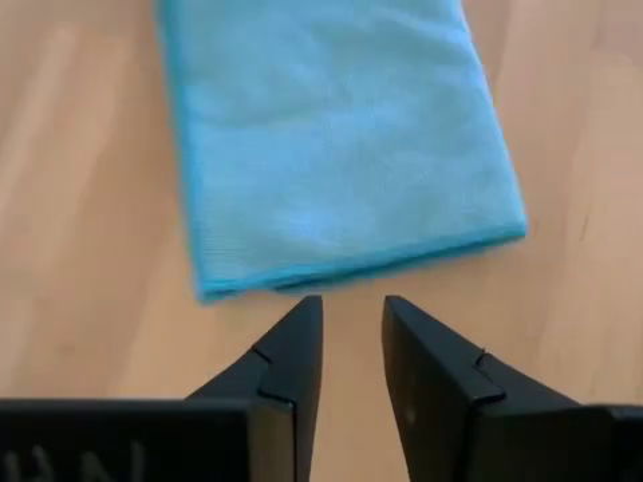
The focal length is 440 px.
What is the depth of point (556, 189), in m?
0.21
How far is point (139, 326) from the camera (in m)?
0.20
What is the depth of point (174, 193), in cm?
21.0
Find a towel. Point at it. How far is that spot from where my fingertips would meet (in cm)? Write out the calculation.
Where the fingertips would meet: pixel (354, 320), depth ≈ 11.0 cm
Towel: pixel (351, 178), depth ≈ 19.8 cm
Ahead = object depth − fingertip depth = 19.8 − 11.0 = 8.8 cm
Right of the fingertips ≈ 0.7 cm
Down from the fingertips ≈ -4.9 cm
Total distance = √(ahead² + right² + down²) = √(8.8² + 0.7² + (-4.9)²) = 10.1 cm
